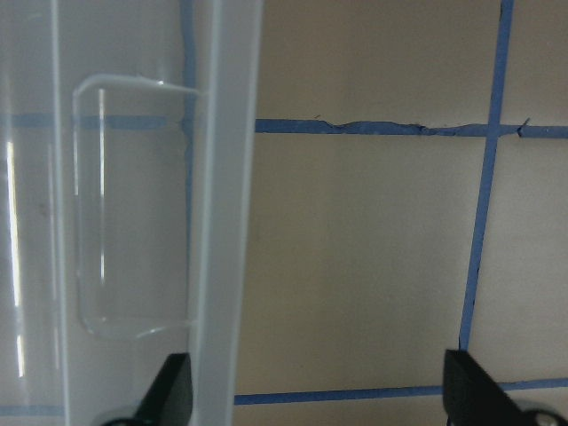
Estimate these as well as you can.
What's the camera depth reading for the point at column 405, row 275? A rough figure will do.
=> Around 36 cm.
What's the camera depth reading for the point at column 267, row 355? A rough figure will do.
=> Around 36 cm.
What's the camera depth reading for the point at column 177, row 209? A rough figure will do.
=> Around 32 cm.
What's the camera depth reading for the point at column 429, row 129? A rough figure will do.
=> Around 33 cm.
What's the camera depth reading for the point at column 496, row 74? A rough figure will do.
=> Around 32 cm.
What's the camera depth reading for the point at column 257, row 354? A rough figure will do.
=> Around 36 cm.
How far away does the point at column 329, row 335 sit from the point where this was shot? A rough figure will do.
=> Around 36 cm.
